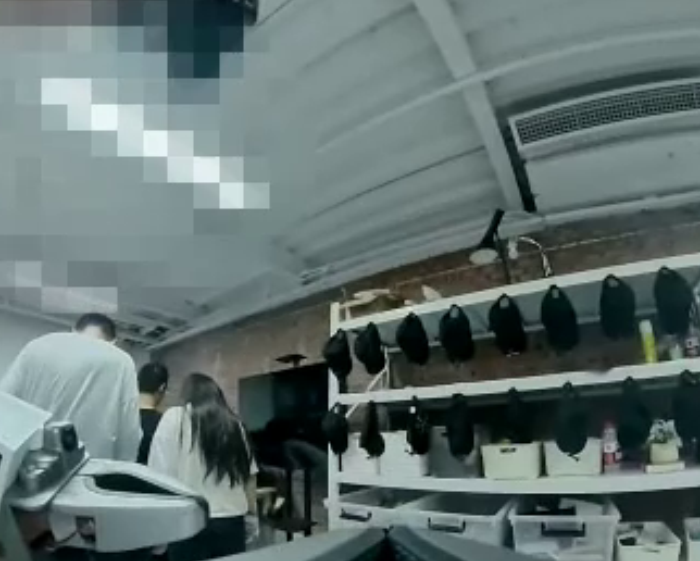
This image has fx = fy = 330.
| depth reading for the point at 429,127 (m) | 1.9 |
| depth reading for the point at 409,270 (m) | 2.6 |
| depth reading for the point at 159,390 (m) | 1.9 |
